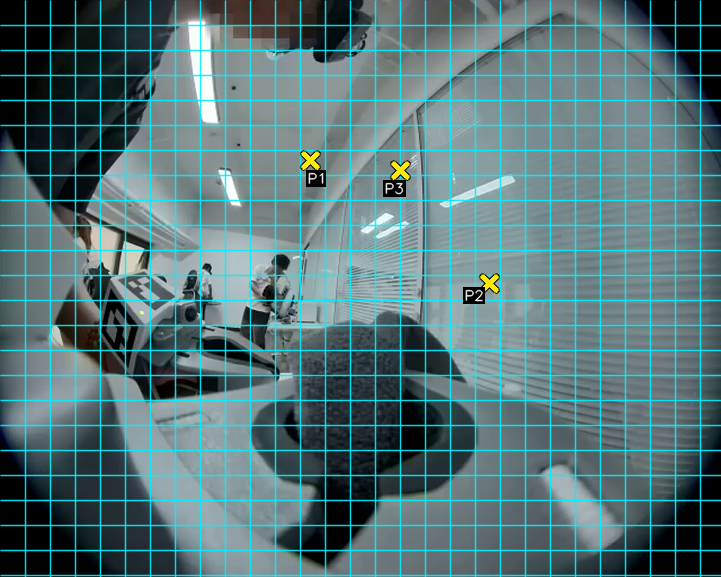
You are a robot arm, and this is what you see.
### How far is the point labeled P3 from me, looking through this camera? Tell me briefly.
From the lens, the point labeled P3 is about 1.05 m away.

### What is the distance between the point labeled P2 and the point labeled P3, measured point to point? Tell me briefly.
Between the point labeled P2 and the point labeled P3, the distance is 0.99 m.

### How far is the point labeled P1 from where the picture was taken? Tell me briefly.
The point labeled P1 appears at a camera distance of 2.51 m.

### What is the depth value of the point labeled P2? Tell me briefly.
Along the camera's viewing axis, the point labeled P2 is 0.49 m out.

